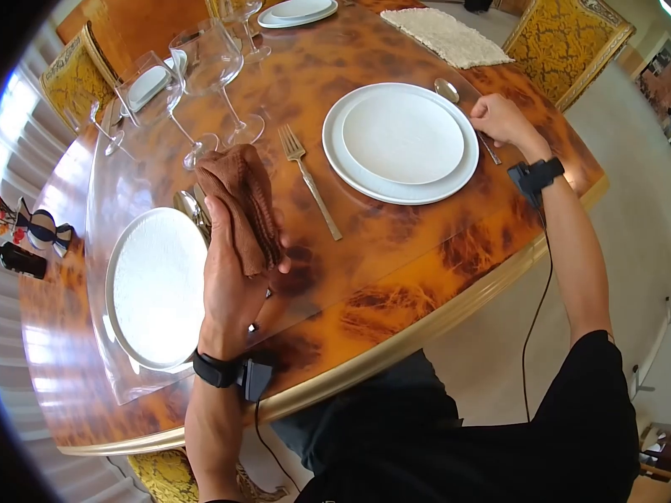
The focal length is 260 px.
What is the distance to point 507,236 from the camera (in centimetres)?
30.8

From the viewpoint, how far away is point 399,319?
297 mm

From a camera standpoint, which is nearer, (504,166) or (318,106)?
(504,166)

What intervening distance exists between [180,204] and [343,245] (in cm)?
25.7

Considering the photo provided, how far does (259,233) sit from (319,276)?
11.0 cm

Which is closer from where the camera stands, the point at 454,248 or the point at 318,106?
the point at 454,248

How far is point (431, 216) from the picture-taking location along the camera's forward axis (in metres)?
0.325

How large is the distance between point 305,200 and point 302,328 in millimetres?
168

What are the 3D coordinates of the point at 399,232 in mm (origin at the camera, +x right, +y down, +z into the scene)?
(83, -24, 324)

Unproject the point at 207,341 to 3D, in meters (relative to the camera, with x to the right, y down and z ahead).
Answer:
(-0.132, 0.090, 0.227)

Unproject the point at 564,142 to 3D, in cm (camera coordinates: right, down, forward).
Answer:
(47.3, -23.6, 34.2)

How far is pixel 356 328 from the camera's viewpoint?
0.987ft

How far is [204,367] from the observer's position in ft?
0.733

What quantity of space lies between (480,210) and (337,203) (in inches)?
7.98

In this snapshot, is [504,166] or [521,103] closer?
[504,166]

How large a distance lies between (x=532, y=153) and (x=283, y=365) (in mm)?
414

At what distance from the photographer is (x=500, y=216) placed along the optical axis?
31.7 cm

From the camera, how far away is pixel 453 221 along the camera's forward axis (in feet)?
1.053

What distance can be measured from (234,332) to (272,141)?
292 mm

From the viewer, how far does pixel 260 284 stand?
266 mm

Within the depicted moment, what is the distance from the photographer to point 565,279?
225 mm
